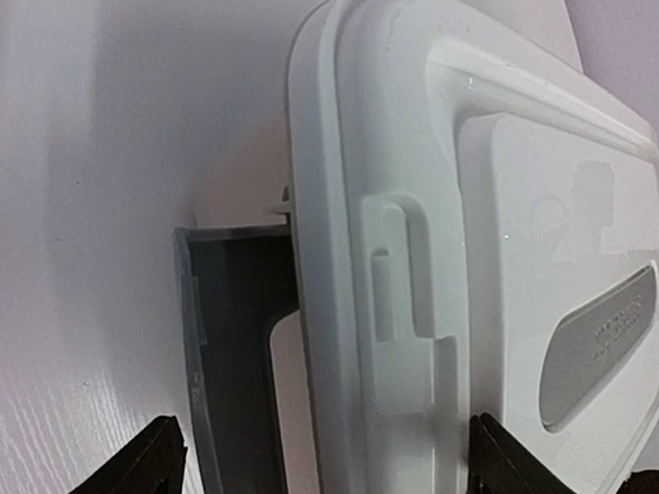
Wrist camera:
The surface at (268, 86) lies at a distance from the surface at (229, 32) of about 40 millimeters.
Between the surface at (313, 265) and the surface at (94, 147), the distance is 152 millimeters.
The depth of the surface at (343, 382) is 77 millimeters.
The distance from the surface at (259, 214) to the surface at (343, 382) is 162 millimeters.
From where the picture was taken, the surface at (268, 86) is about 233 millimeters away.
For the surface at (259, 214) versus the surface at (313, 265), the deeper object is the surface at (259, 214).
